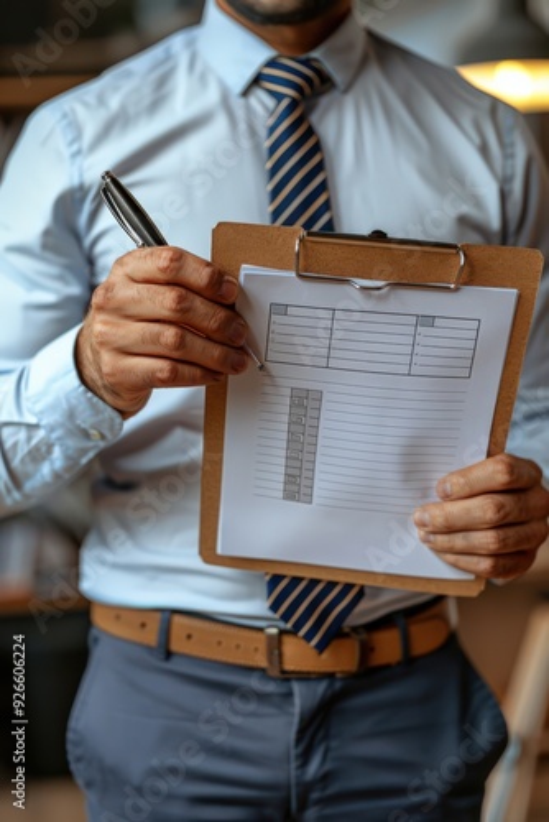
The metal clipboard clip near [385, 242] to the navy and white striped tie near [316, 216], how far? Round it. Write numbers in words. Answer: Eighteen centimetres
From where this photo was taken, how far away is the navy and white striped tie near [316, 216]? Round it. Write numbers in words. Answer: One hundred thirty-four centimetres
Find the distance between the metal clipboard clip near [385, 242] and the camera. Round it. Write numbers in words. Answer: One hundred seventeen centimetres
What distance is the spot at pixel [472, 566] from the camera at? Round it. Write numbers in words. Answer: One hundred twenty-seven centimetres
Say the depth of the clipboard. Round it. Write numbers in words. Answer: One hundred eighteen centimetres
What is the depth value of the white paper document? Round it. Write numbers in words. Answer: One hundred twenty-three centimetres
